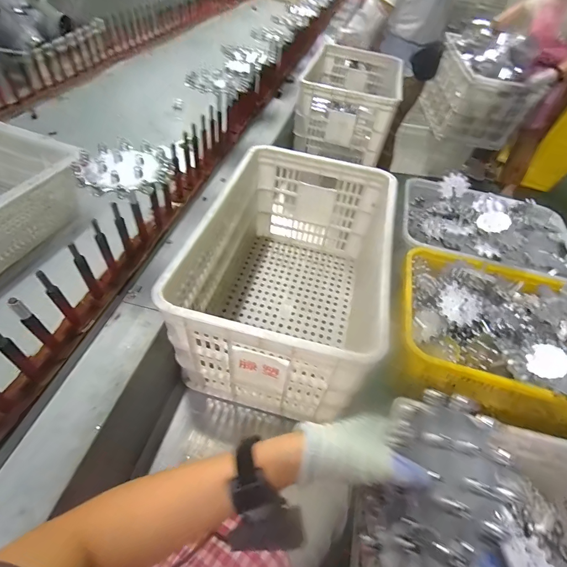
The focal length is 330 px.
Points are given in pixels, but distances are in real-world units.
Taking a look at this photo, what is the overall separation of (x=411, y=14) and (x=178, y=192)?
1330mm

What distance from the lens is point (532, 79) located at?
5.546 ft

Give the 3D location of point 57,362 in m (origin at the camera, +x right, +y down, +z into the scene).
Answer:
(-0.334, 0.117, 0.492)

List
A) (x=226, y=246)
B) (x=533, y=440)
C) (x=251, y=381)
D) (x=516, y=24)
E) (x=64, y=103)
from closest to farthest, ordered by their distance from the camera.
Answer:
(x=251, y=381)
(x=226, y=246)
(x=533, y=440)
(x=64, y=103)
(x=516, y=24)

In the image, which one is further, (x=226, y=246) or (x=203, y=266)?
(x=226, y=246)

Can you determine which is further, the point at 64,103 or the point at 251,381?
the point at 64,103

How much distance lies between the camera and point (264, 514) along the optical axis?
0.321 meters

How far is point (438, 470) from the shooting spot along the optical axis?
34.4 cm

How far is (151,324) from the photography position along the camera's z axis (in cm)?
57.8

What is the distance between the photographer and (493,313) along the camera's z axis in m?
1.256

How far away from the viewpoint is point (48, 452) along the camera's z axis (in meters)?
0.427

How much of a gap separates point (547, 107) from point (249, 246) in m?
2.008

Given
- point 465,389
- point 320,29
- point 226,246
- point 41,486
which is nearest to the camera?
point 41,486

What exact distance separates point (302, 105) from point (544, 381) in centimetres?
120.7

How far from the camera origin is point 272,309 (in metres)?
0.826

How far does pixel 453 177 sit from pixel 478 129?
0.578m

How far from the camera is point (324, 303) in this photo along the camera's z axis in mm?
852

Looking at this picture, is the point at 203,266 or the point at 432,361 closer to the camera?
the point at 203,266

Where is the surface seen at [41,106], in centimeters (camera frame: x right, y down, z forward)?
(-76.5, -55.9, 105.3)

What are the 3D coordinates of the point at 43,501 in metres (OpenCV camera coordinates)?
(-0.288, 0.262, 0.399)

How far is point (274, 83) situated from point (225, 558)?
4.342 ft

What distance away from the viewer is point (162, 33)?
5.104ft

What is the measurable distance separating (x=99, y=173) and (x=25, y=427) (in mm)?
385
